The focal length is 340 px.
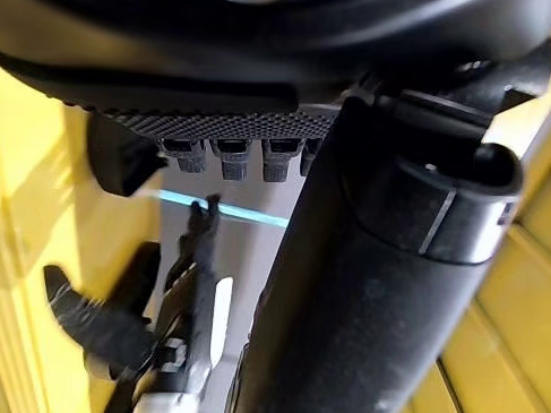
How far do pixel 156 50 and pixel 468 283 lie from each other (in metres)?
0.068

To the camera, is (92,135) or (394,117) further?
(92,135)

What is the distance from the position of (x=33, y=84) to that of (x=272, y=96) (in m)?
0.046

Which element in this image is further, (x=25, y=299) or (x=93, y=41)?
(x=25, y=299)

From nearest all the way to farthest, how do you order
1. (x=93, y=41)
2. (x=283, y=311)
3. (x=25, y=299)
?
(x=93, y=41)
(x=283, y=311)
(x=25, y=299)

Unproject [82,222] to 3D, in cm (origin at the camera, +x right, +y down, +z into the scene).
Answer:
(-26.2, 2.2, 45.5)

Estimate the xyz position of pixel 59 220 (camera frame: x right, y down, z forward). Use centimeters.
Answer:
(-26.1, 1.6, 40.4)

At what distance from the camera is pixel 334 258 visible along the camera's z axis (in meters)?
0.065

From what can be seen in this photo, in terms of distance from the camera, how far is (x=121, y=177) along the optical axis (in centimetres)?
45.1

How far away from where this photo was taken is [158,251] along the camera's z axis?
72.7cm

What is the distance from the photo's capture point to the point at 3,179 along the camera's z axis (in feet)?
0.996

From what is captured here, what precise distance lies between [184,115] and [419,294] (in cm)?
6.8

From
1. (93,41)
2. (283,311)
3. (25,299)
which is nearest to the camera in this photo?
(93,41)

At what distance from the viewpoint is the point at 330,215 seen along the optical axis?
0.064m

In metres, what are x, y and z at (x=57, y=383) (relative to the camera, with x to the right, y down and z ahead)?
(-0.321, 0.259, 0.494)

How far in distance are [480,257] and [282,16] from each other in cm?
5.3

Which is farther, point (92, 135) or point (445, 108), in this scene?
point (92, 135)

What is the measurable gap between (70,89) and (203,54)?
3.1cm

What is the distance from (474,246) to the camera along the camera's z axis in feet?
0.201

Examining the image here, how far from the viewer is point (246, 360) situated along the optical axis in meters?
0.099

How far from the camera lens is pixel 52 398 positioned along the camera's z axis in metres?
0.490

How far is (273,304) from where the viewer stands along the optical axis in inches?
3.20

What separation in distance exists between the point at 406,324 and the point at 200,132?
81 millimetres
